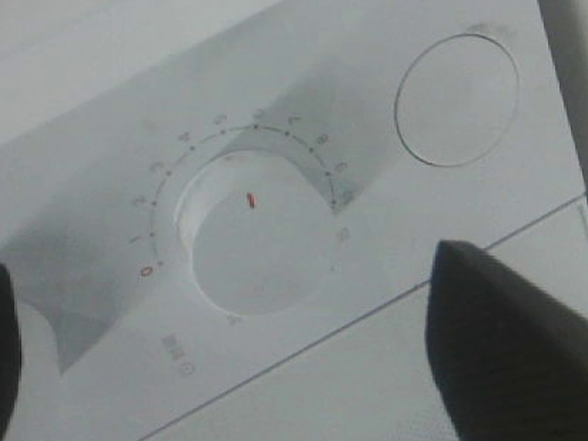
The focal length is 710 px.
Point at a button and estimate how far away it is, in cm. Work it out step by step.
Location: (455, 102)
Endpoints: (408, 150), (506, 52)
Apparent size = √((506 - 408)² + (150 - 52)²) = 139 px
Physical size ≈ 3.5 cm
Distance from the camera = focal length × physical size / apparent size = 710 × 3.5 / 139 = 17.9 cm
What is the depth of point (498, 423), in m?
0.09
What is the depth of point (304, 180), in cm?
16.8
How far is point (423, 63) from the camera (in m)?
0.18
